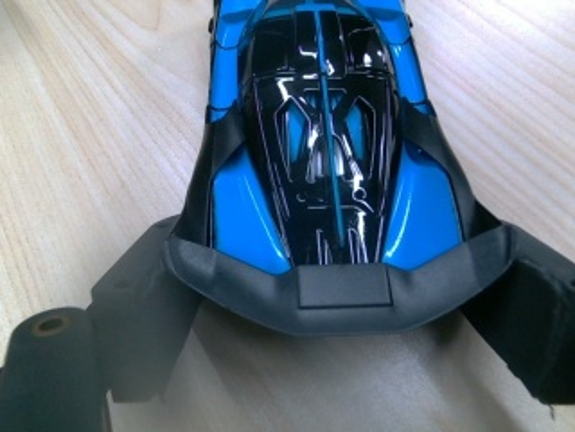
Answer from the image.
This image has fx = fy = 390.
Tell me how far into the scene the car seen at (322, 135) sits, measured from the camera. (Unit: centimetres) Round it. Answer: Around 8 centimetres.
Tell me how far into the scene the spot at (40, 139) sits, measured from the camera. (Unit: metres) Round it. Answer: Around 0.14 metres.
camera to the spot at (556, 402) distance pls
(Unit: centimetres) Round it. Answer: Around 7 centimetres.
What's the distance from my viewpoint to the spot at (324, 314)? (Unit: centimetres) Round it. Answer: Around 6 centimetres.
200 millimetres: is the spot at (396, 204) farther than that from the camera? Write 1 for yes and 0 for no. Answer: 0
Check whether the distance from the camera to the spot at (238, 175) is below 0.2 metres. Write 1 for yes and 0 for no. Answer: 1
